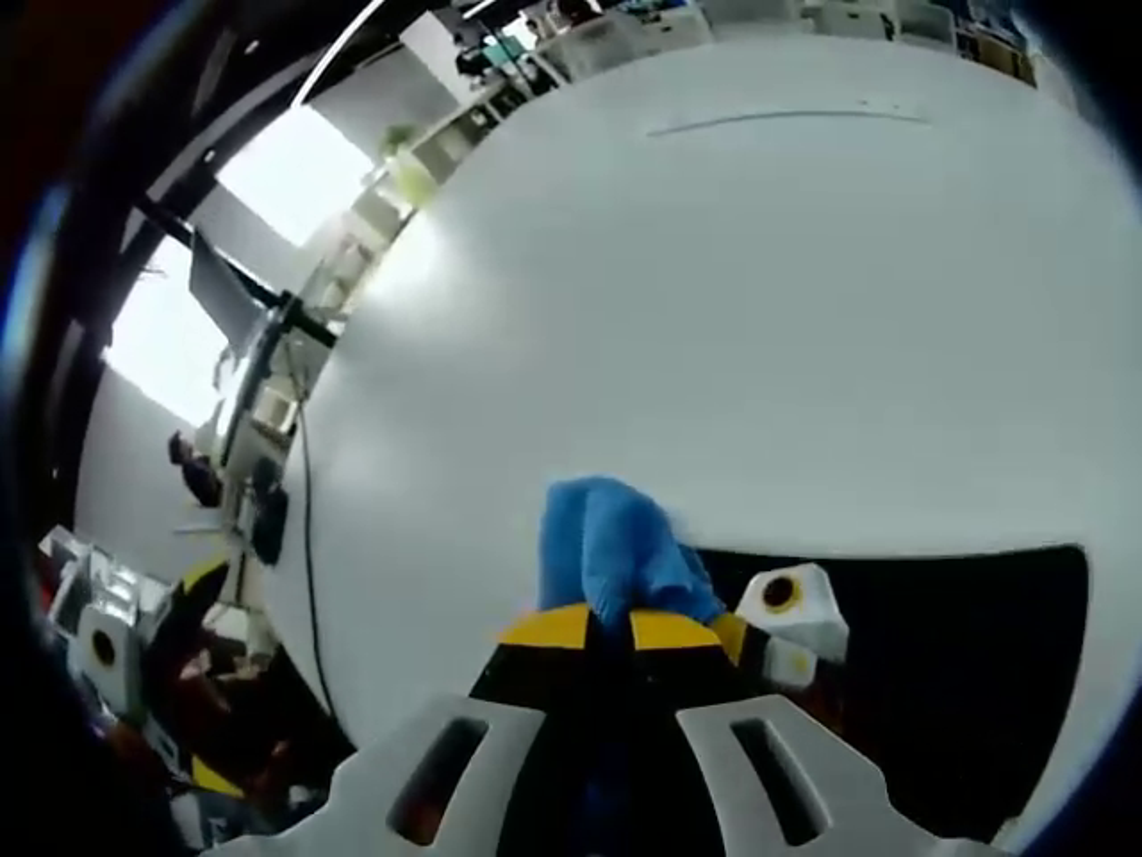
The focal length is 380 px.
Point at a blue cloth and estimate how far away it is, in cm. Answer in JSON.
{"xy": [612, 554], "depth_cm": 10.7}
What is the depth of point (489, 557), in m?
0.17
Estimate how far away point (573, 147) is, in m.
0.36
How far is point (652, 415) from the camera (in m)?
0.16
